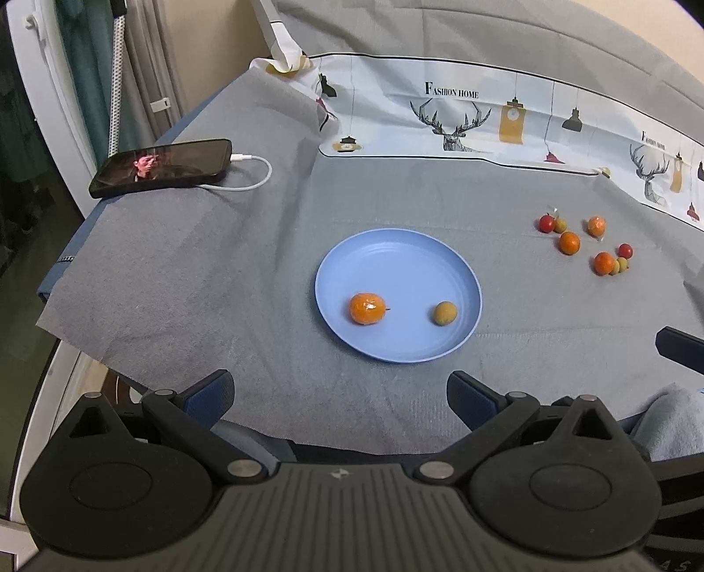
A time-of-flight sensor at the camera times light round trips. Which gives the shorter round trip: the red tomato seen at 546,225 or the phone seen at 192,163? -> the phone
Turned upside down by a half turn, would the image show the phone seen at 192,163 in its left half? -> no
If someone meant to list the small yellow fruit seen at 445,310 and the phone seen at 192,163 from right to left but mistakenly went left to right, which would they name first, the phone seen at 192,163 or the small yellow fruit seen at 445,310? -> the phone
